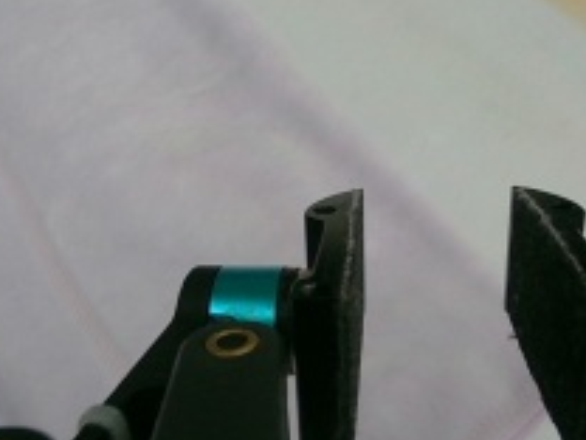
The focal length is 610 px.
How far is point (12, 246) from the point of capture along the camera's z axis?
0.25 meters

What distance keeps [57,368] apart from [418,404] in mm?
123

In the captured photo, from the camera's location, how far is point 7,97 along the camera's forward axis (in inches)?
11.37

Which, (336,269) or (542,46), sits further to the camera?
(542,46)

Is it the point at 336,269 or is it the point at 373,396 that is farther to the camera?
the point at 373,396

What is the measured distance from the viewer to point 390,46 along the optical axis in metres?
0.29

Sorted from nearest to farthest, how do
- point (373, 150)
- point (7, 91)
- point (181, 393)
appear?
point (181, 393) → point (373, 150) → point (7, 91)

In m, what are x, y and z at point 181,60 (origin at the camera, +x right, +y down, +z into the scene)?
(-0.050, -0.073, 0.291)

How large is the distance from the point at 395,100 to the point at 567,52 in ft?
0.30

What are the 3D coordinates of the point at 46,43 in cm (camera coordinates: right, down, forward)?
(-11.5, -8.3, 30.5)

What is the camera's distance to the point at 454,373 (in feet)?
0.68

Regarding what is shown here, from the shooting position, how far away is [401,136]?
10.30 inches

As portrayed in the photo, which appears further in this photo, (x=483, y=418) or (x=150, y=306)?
(x=150, y=306)

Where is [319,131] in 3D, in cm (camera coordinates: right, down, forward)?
(1.2, -3.8, 26.5)

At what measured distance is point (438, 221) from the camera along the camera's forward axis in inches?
9.40

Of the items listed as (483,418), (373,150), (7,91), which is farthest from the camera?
(7,91)

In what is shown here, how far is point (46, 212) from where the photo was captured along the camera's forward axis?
0.25 metres

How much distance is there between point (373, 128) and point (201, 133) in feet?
0.24

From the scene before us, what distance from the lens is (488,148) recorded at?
10.09 inches

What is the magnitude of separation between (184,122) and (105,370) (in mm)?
109

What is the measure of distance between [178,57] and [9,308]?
13.1 centimetres

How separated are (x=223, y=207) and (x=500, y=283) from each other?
0.11 m

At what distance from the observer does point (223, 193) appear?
25.2cm
